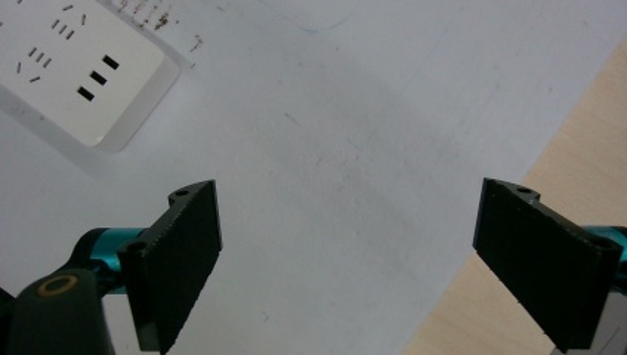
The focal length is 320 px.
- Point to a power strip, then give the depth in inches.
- (x=76, y=76), 8.8 inches
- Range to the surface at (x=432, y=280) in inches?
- Around 10.1 inches.
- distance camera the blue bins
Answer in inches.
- I can't find the blue bins in this picture.
